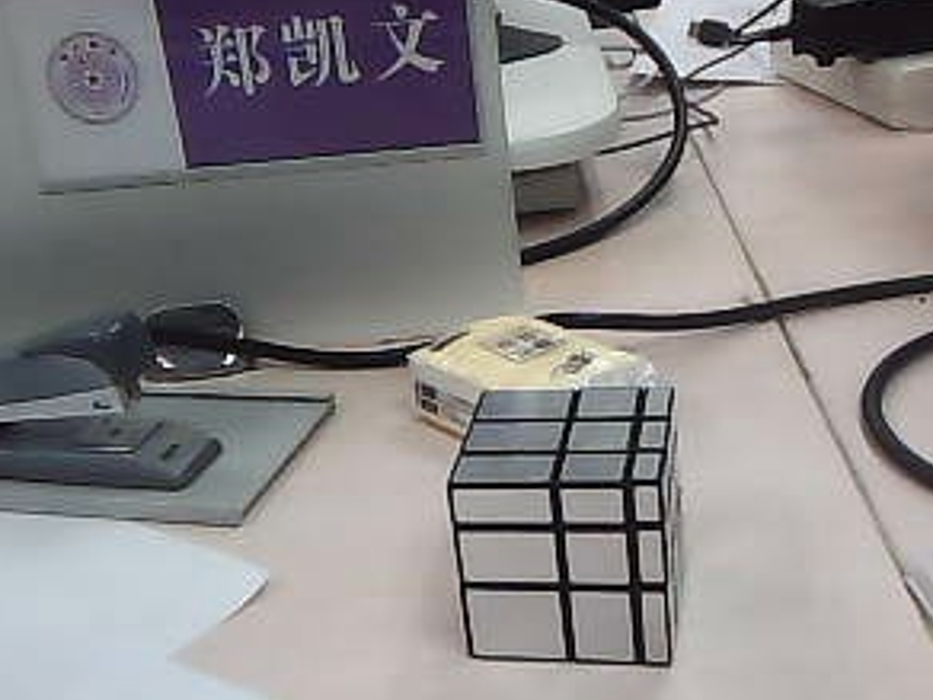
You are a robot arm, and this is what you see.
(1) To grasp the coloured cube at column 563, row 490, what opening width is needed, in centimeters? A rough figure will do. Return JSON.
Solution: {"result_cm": 6}
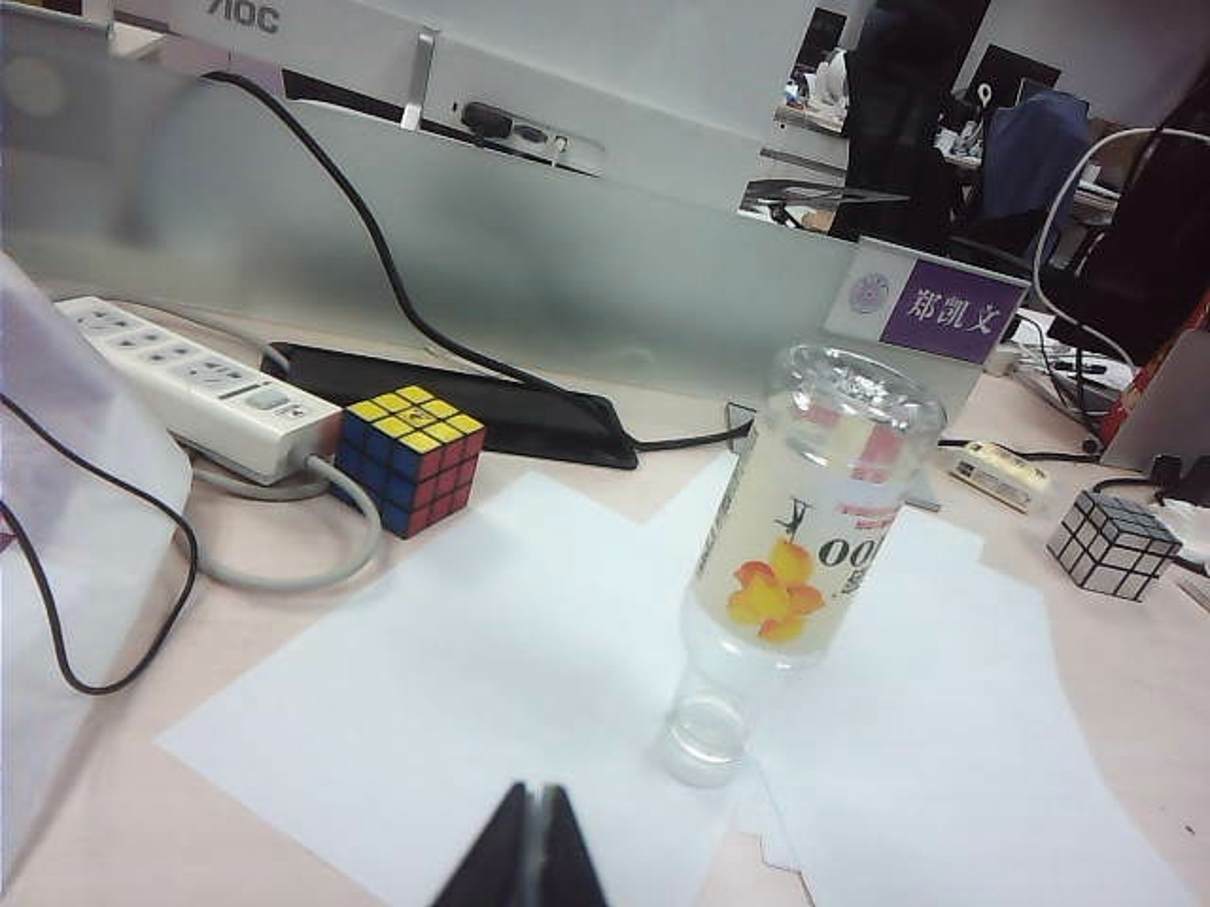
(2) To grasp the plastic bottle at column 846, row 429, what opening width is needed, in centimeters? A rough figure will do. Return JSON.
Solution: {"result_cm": 6}
